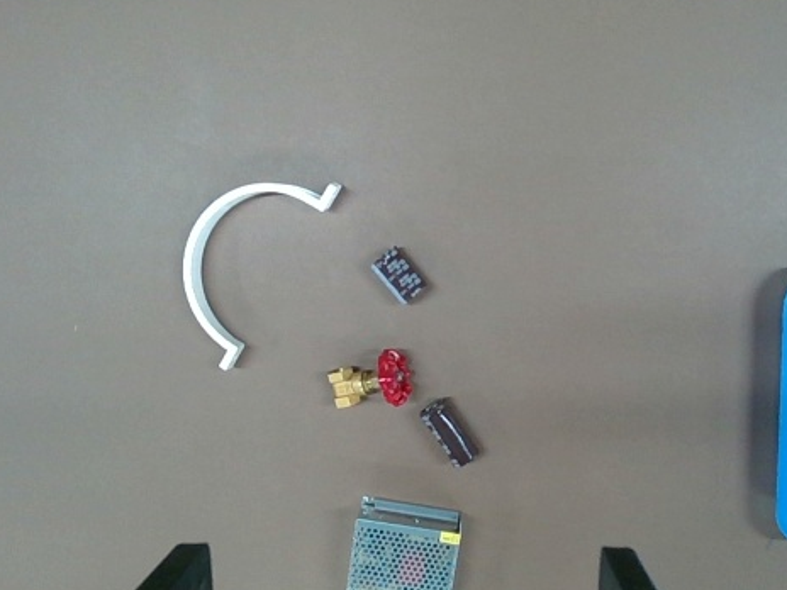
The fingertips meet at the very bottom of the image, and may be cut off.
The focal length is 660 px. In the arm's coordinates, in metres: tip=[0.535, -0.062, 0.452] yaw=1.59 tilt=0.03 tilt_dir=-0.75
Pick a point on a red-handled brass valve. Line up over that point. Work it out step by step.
Red-handled brass valve: pixel (351, 385)
Going straight down, the gripper lands at: (445, 347)
Offset right in the image ≈ -0.086 m
Offset up in the image ≈ -0.031 m
Image right, in the arm's axes = (cos(yaw), sin(yaw)) = (cos(1.59), sin(1.59)) = (-0.019, 1.000)
Image up, in the arm's axes = (-sin(yaw), cos(yaw)) = (-1.000, -0.019)
Move = offset right × image right + offset up × image up = -0.086 × (-0.019, 1.000) + (-0.031) × (-1.000, -0.019) = (0.033, -0.085) m
Target = tip + move = (0.535, -0.062) + (0.033, -0.085) = (0.568, -0.147) m
Distance to move = √(0.033² + (-0.085)²) = 0.091 m
Lined up before the move (within 0.02 m)? 0.091 ≥ 0.02, so no
